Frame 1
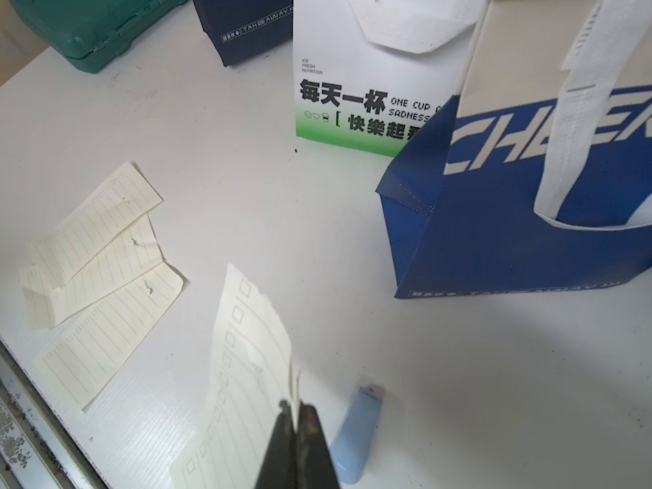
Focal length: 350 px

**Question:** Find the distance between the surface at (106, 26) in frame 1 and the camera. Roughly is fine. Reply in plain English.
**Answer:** Roughly 0.44 m.

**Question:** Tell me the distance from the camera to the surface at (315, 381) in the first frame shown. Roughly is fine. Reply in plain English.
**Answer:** It's about 0.31 m away.

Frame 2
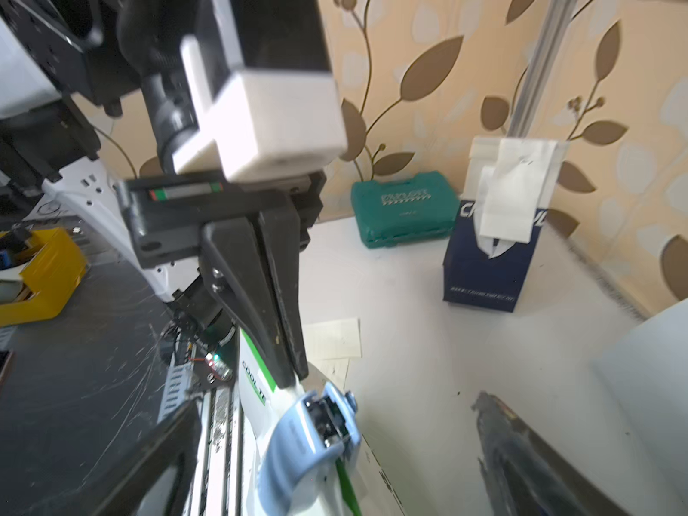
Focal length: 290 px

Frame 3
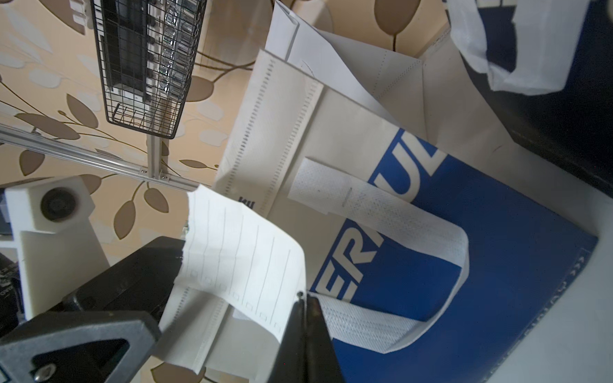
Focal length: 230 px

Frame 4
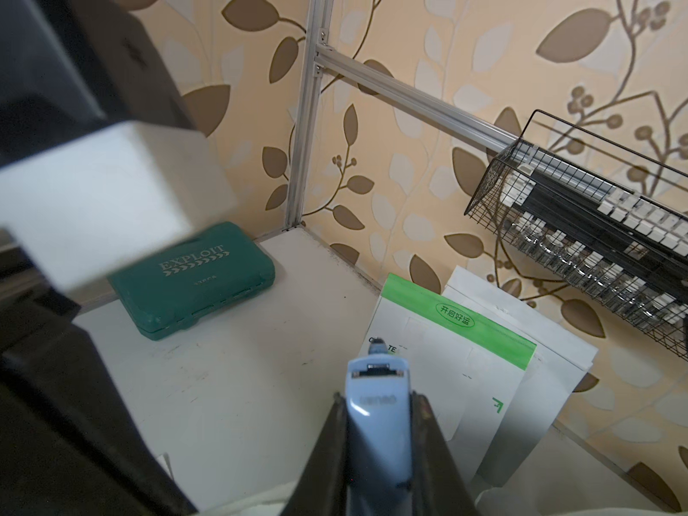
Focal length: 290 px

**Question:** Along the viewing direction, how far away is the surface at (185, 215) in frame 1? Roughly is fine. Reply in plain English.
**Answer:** The surface at (185, 215) in frame 1 sits about 0.37 m away.

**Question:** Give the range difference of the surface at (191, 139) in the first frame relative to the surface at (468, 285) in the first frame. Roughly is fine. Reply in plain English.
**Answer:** That's about 0.11 m.

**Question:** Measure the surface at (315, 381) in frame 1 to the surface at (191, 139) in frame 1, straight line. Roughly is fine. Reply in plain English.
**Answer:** The distance is about 0.30 m.

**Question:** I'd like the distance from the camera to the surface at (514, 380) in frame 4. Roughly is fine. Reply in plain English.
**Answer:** 0.34 m from the camera.

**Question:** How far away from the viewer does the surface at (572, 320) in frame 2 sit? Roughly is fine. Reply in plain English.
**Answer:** It's 0.53 m away.

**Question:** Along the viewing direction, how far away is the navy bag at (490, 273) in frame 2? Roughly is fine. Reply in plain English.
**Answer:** About 0.50 m.

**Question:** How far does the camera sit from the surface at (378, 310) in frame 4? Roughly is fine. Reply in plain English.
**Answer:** Somewhere near 0.38 m.

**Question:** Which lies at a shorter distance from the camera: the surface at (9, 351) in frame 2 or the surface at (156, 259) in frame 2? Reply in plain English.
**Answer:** The surface at (156, 259) in frame 2 is in front.

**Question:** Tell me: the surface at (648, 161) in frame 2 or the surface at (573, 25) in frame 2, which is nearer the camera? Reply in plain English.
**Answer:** It looks like the surface at (648, 161) in frame 2 is nearer.

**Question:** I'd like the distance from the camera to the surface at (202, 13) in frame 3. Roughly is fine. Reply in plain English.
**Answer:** Depth: 0.24 m.

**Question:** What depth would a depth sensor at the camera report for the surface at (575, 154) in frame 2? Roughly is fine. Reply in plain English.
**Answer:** Maybe 0.58 m.

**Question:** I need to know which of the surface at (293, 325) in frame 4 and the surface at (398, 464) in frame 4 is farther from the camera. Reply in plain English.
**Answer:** The surface at (293, 325) in frame 4 lies farther out.

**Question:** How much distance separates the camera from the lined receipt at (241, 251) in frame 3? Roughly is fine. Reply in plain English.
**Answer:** Maybe 0.13 m.

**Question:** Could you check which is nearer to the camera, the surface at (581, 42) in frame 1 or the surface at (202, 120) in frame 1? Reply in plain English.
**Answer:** the surface at (581, 42) in frame 1

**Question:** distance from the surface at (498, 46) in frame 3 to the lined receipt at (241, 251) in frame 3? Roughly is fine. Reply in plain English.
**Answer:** It's about 0.18 m.

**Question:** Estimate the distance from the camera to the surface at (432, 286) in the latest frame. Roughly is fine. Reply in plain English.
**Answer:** I'd say 0.65 m.

